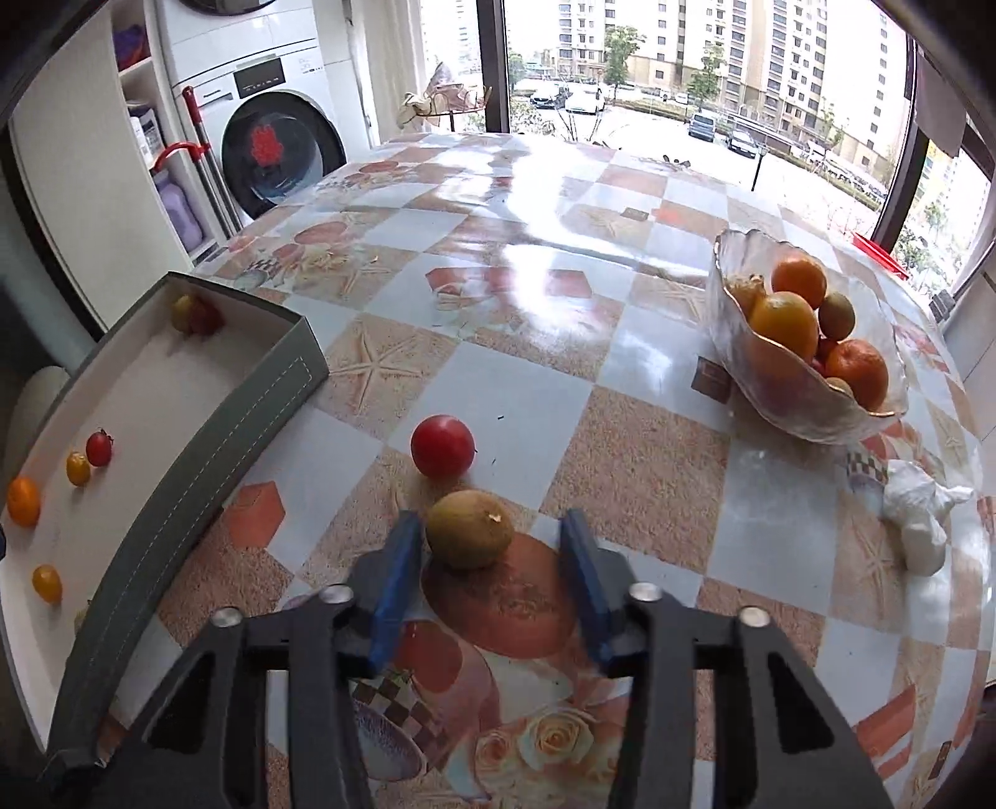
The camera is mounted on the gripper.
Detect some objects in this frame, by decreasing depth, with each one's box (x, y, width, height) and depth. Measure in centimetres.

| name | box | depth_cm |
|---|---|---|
| red cherry tomato | [411, 414, 64, 65] | 12.6 |
| glass fruit bowl | [706, 229, 202, 215] | 11.6 |
| orange fruit | [749, 291, 70, 72] | 11.2 |
| red cherry tomato | [393, 620, 70, 73] | 10.4 |

